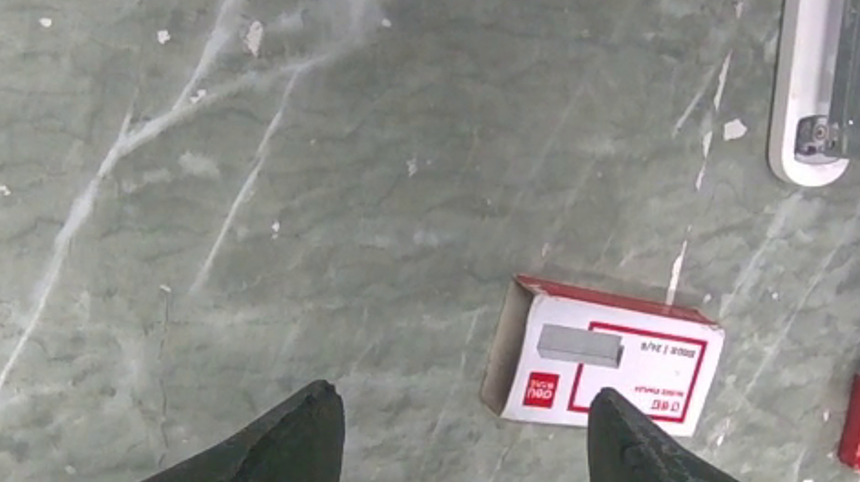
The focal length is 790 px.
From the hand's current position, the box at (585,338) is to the right.
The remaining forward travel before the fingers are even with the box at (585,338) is 5 cm.
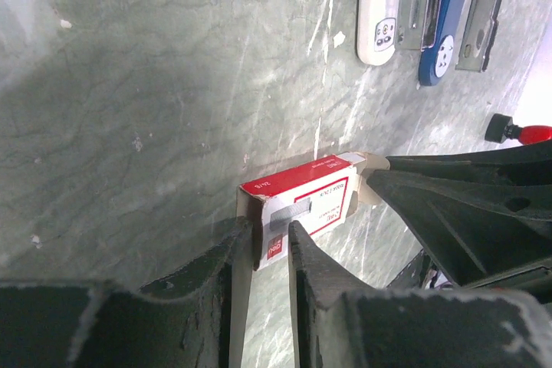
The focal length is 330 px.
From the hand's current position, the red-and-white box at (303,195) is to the right.
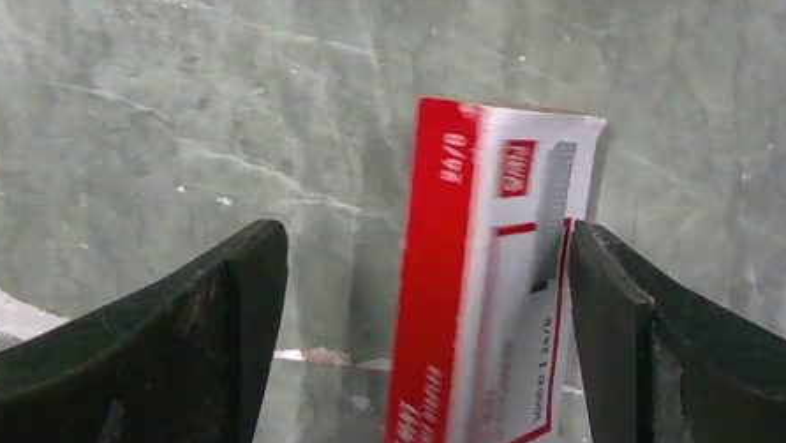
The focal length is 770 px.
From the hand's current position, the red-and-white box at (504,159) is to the right.
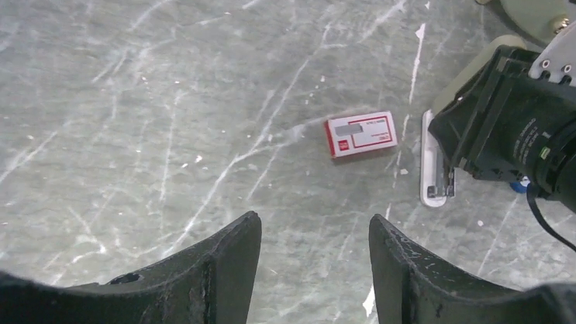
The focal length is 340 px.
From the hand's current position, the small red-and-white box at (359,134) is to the right.
